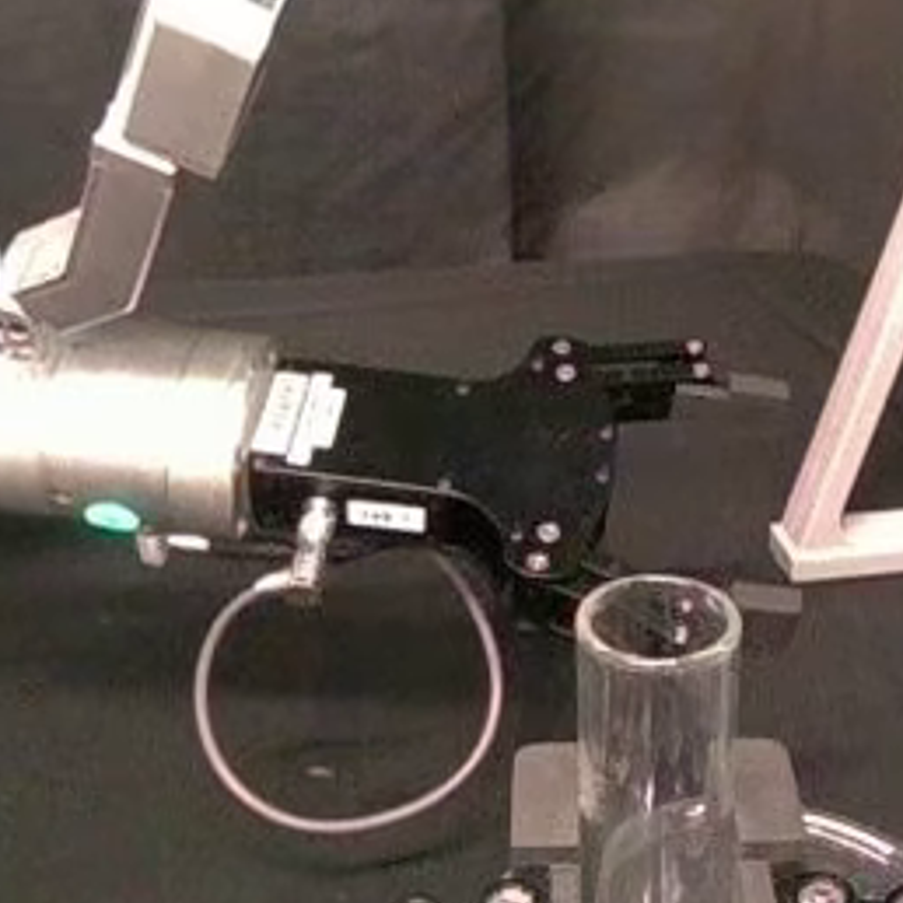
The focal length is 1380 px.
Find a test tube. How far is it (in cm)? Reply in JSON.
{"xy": [656, 684], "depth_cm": 13.5}
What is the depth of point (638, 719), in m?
0.136
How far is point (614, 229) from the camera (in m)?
0.855
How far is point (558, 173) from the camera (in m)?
0.829
